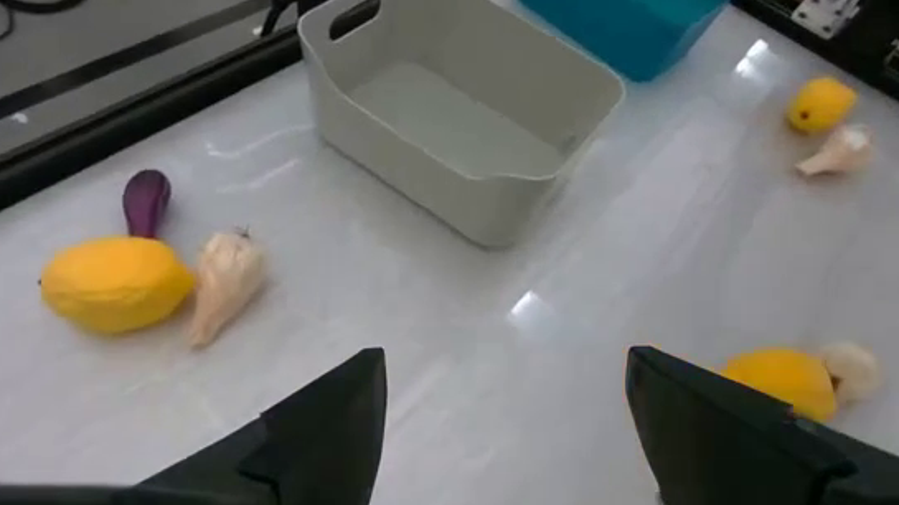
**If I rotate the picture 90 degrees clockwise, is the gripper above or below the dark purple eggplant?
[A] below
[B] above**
A

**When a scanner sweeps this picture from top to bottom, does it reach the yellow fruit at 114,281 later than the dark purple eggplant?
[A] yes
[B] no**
A

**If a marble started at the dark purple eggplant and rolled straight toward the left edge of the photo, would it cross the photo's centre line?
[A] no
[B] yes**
A

